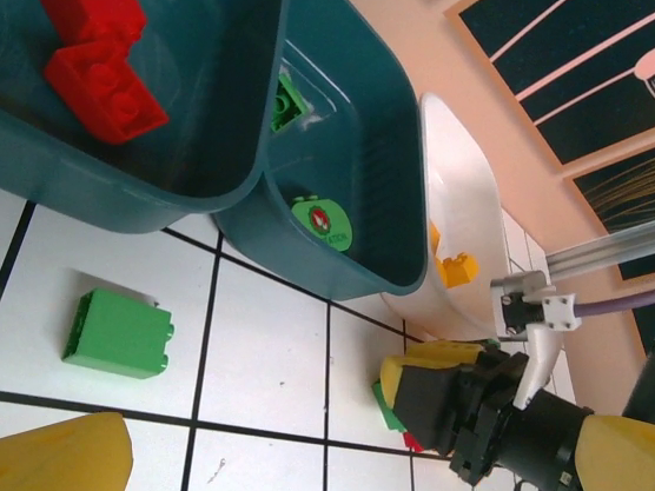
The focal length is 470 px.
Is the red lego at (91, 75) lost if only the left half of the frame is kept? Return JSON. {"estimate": "no"}
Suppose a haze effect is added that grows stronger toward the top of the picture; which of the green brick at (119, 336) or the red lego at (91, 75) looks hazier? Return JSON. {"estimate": "the red lego"}
